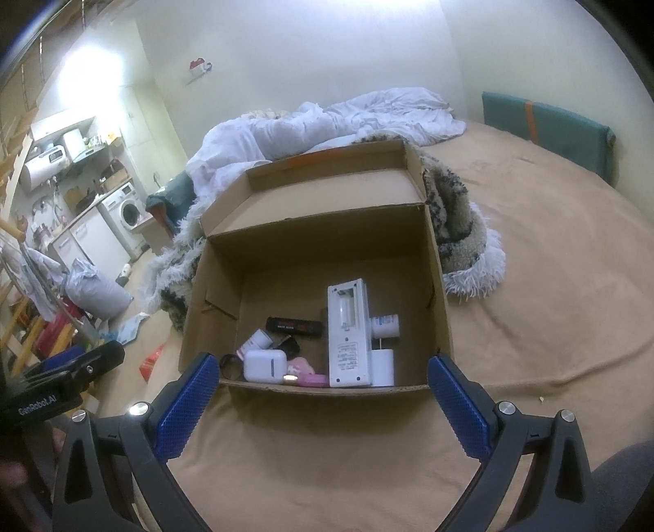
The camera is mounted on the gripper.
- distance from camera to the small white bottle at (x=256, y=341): 0.312 m.
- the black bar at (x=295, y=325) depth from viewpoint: 0.323 m.
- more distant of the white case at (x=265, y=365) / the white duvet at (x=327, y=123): The white duvet.
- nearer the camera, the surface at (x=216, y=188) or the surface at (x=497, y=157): The surface at (x=216, y=188).
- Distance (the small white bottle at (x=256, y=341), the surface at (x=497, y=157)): 0.943 m.
